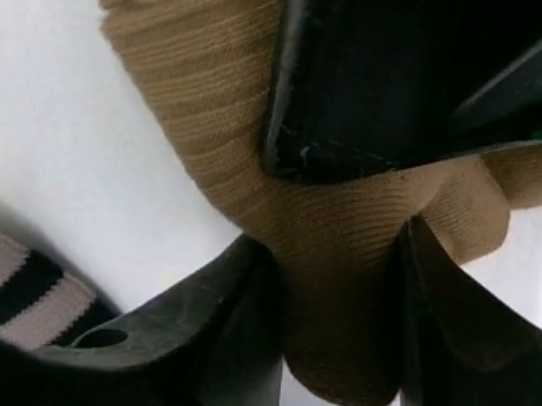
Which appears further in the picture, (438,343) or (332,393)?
(332,393)

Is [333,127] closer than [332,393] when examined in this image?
Yes

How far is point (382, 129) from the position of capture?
3.50 inches

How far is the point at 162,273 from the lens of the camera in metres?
0.163

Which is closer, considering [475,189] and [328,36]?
[328,36]

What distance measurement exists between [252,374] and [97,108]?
0.074 metres

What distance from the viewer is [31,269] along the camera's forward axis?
0.152 m

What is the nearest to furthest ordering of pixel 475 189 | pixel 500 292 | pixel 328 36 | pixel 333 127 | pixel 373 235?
pixel 328 36
pixel 333 127
pixel 373 235
pixel 475 189
pixel 500 292

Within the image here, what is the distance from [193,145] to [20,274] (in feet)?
0.201

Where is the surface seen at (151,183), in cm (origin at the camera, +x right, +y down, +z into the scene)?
(-2.7, -0.5, 15.2)

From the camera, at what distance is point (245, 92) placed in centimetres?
10.4

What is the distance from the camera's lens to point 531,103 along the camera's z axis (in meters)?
0.081

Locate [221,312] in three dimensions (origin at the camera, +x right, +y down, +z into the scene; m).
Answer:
(-0.006, 0.014, 0.089)

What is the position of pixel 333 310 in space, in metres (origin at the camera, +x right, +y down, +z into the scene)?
(0.012, 0.020, 0.123)

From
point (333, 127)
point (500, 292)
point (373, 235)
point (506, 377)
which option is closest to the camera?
point (506, 377)

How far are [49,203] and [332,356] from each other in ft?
0.239

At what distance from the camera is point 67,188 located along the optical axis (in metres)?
0.152

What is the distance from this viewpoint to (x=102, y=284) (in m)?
0.163

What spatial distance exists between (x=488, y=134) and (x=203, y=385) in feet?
0.163

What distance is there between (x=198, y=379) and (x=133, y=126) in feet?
0.287

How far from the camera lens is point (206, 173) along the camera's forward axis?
11.4 centimetres

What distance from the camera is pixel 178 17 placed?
0.330 feet
